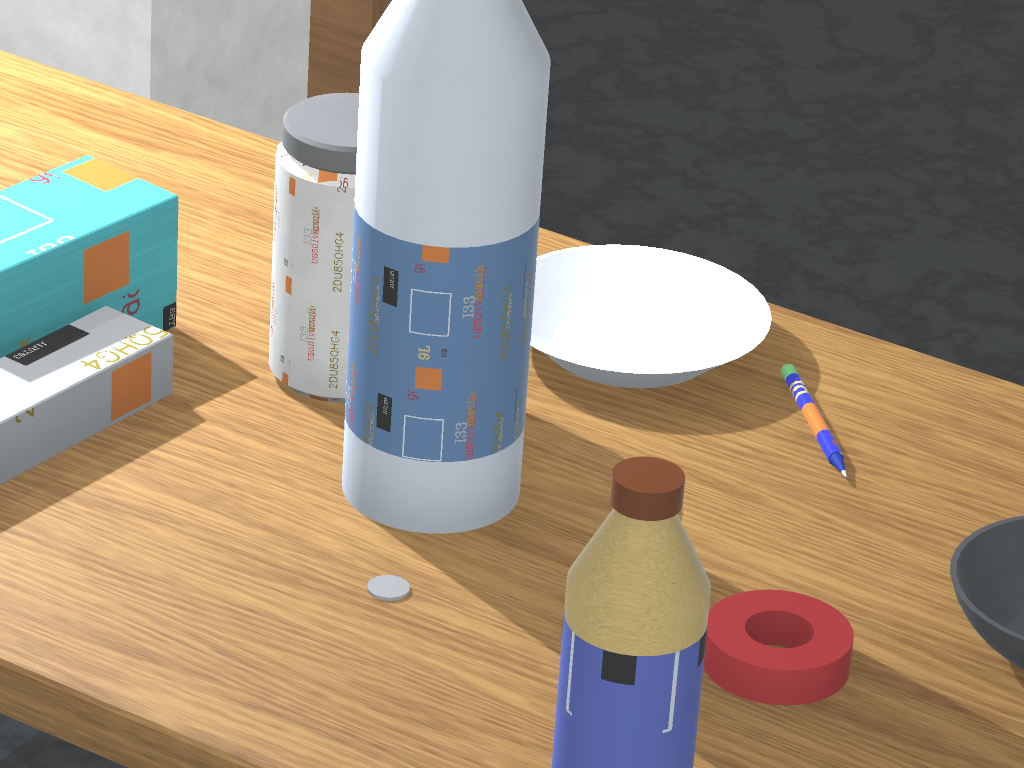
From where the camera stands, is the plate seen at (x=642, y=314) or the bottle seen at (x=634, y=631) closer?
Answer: the bottle
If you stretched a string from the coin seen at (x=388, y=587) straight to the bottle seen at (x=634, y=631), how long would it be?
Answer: around 0.25 metres
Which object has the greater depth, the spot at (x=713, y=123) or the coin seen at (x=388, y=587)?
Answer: the spot at (x=713, y=123)
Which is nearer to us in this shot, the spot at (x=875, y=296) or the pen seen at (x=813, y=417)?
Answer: the pen seen at (x=813, y=417)
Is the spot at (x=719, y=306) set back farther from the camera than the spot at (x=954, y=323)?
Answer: no
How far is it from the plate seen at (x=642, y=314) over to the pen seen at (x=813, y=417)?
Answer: around 0.14 metres
